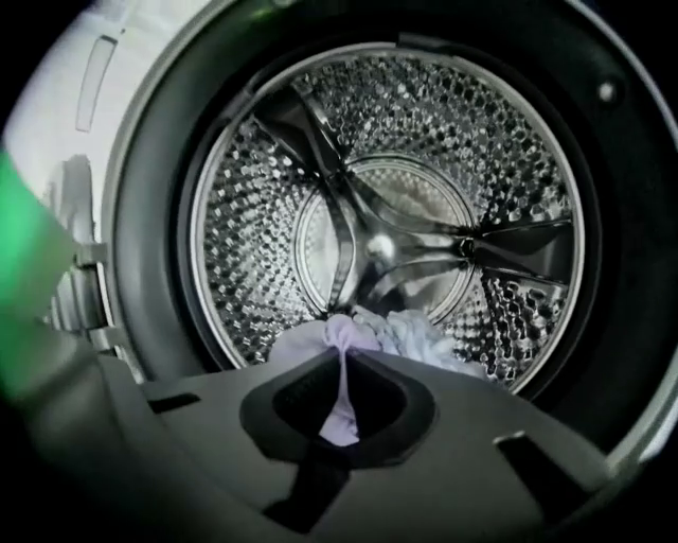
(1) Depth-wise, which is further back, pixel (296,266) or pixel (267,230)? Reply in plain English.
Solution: Pixel (296,266) is further.
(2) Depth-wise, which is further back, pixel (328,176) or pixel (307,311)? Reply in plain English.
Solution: Pixel (307,311) is further.
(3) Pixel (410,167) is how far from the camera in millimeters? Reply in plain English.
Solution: 362 mm or so.
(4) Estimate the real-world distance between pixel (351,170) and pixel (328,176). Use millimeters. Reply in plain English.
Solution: Just about 66 mm.
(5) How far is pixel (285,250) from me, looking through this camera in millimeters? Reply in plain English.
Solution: Roughly 444 mm.
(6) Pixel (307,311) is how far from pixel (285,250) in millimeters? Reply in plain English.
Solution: Straight line: 194 mm.
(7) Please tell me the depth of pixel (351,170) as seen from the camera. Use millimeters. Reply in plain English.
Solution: Looks like 413 mm.
